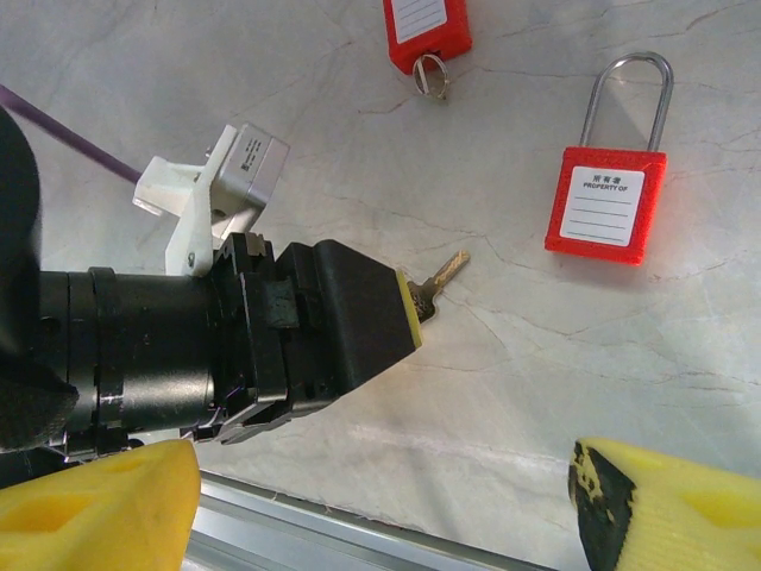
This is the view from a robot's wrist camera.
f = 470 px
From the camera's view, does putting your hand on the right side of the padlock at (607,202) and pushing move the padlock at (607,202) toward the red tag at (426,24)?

yes

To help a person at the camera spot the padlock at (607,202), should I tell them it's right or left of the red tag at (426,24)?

right

